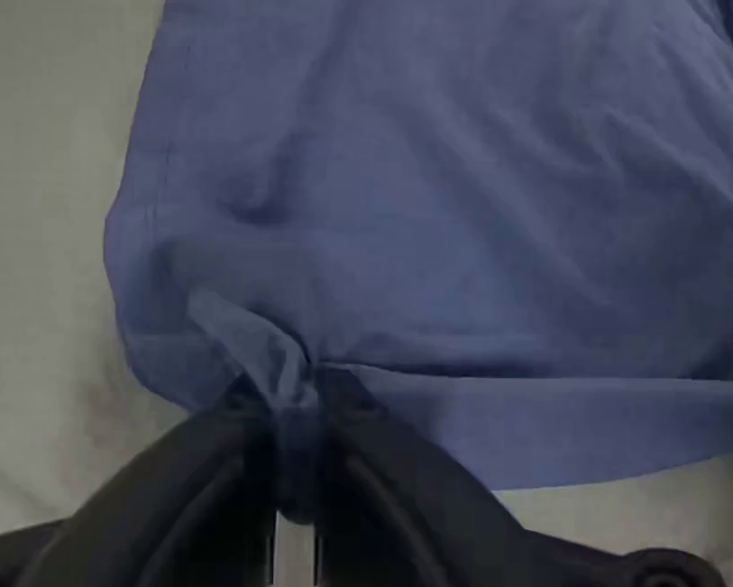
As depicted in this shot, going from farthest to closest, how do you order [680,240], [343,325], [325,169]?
[680,240] → [325,169] → [343,325]

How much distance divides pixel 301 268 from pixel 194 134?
8.2cm

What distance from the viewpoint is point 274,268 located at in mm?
198

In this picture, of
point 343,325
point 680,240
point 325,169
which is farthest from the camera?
point 680,240

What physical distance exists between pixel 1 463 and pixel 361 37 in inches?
10.75

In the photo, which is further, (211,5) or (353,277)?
(211,5)

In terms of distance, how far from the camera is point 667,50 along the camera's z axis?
0.33 metres

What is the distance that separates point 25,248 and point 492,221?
0.674 ft

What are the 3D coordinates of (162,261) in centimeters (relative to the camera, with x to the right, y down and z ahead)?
(-7.9, -1.0, 18.9)

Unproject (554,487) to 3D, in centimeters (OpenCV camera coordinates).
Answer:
(7.8, 8.3, 19.9)

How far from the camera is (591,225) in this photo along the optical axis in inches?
9.63

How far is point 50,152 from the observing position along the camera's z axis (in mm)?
197

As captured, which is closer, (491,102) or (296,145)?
(296,145)

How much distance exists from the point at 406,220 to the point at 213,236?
0.273ft

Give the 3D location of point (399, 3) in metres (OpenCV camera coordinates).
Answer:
(0.025, -0.180, 0.285)

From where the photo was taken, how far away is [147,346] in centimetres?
17.7

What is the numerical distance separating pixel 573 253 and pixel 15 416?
247 millimetres

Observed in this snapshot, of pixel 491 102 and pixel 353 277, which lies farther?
pixel 491 102

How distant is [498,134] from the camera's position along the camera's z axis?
0.25m

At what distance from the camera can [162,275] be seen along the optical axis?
0.19m

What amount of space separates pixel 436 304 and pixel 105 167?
0.15 metres

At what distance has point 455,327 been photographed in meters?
0.20

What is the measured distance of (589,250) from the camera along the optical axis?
0.24 metres
